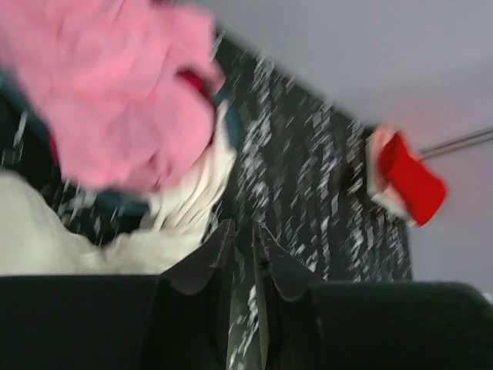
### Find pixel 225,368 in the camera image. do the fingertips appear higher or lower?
In the camera image, the fingertips appear higher than pixel 225,368.

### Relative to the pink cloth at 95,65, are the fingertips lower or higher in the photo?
In the photo, the fingertips appear lower than the pink cloth at 95,65.

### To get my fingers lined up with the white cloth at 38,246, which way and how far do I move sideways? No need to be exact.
21 cm left to line up with the white cloth at 38,246.

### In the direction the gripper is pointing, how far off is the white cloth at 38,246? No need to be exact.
About 7 cm along the axis.

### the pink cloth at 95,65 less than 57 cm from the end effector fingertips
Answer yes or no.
yes

